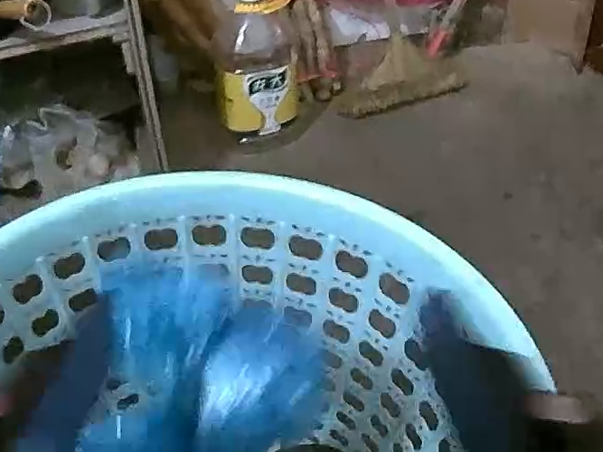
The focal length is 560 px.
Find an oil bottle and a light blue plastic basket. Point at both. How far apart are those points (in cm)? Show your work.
Oil bottle: at (255, 76), depth ≈ 103.0 cm
Light blue plastic basket: at (335, 259), depth ≈ 25.3 cm
Difference in the image plane ≈ 19.5 cm
Depth difference = 103.0 - 25.3 = 77.7 cm
Total distance = sqrt(difference in the image plane^2 + depth difference^2) = sqrt(19.5^2 + 77.7^2) = 80.1 cm
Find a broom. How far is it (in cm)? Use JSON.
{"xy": [406, 76], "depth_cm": 125.4}
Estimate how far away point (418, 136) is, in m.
1.14
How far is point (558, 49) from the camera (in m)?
1.42
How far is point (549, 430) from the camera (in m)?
0.07
